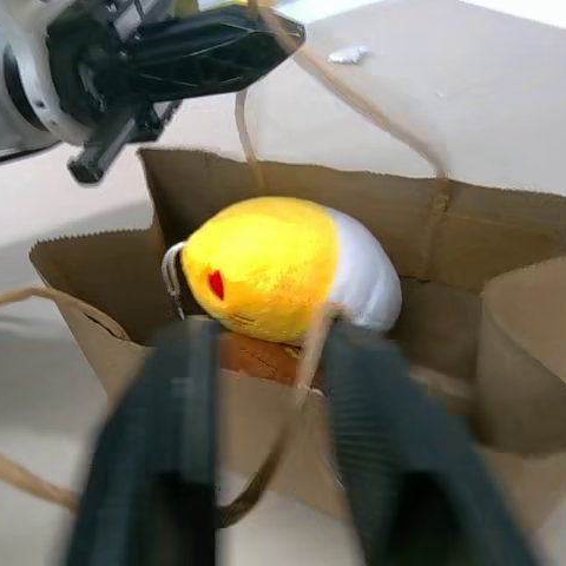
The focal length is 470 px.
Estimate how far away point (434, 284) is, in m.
0.234
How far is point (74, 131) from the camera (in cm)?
21.4
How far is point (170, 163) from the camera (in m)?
0.230
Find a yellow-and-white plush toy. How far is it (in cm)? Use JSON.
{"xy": [271, 258], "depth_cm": 18.4}
